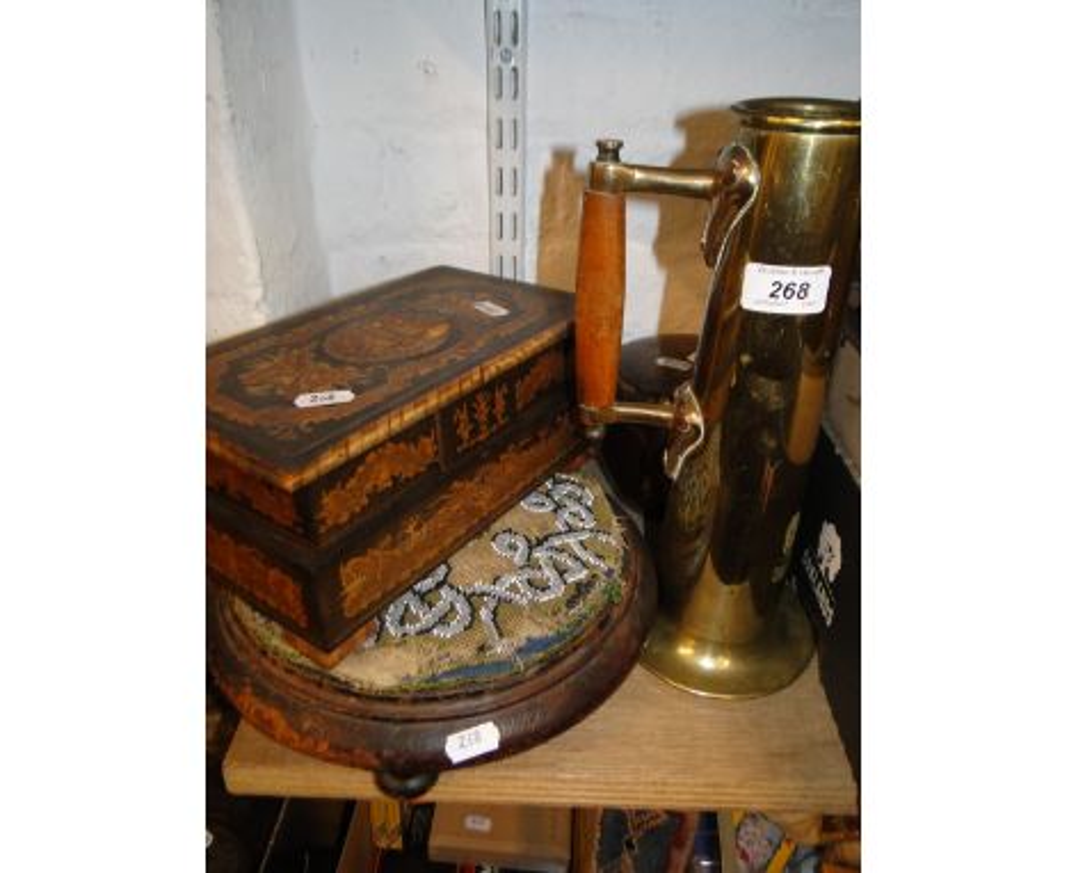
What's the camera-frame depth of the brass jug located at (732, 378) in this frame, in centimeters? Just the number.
48.3
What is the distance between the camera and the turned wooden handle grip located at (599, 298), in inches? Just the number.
19.5
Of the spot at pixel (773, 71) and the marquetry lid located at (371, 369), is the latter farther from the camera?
Nope
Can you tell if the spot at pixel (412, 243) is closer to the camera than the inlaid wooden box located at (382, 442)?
Nope
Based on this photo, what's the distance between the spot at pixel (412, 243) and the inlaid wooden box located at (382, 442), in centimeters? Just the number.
30.0
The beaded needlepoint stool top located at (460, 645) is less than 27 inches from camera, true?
Yep
